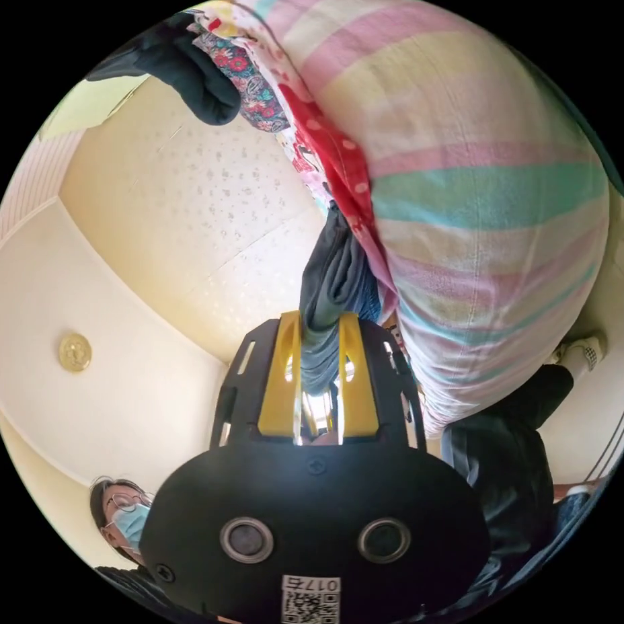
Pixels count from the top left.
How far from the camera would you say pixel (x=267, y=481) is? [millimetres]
Approximately 38 mm
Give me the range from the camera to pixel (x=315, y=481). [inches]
Approximately 1.5 in
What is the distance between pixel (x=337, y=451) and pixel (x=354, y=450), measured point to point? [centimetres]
Approximately 0.5 cm
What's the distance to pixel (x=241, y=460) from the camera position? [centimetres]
Approximately 4.2 cm
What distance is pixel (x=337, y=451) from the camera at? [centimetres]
Approximately 4.5 cm
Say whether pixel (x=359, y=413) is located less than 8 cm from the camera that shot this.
Yes
